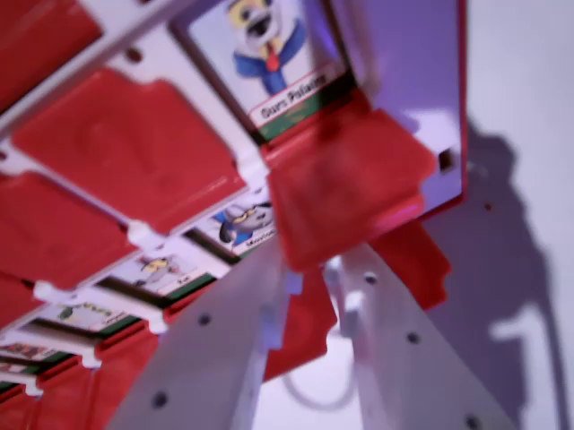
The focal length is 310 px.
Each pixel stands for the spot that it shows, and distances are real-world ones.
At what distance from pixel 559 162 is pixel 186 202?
122 millimetres

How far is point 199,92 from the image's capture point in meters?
0.056

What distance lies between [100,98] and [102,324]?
0.311 feet

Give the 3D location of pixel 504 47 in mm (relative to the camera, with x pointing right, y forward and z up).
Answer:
(72, 103, 52)

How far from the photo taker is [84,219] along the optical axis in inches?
2.67

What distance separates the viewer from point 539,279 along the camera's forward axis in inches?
4.41

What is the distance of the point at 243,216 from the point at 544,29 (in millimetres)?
116

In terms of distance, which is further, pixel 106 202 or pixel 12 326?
pixel 12 326

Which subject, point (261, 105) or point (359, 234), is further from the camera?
point (261, 105)

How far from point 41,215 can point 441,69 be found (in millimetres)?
87

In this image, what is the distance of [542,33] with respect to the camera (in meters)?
0.101

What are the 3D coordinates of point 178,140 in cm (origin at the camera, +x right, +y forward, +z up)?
(-2.1, 6.1, 1.2)

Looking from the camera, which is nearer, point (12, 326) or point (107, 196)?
point (107, 196)

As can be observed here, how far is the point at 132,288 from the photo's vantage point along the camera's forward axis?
102mm

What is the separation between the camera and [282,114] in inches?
2.80

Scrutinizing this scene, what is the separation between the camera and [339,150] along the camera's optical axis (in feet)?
0.201

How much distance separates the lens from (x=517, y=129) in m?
0.107
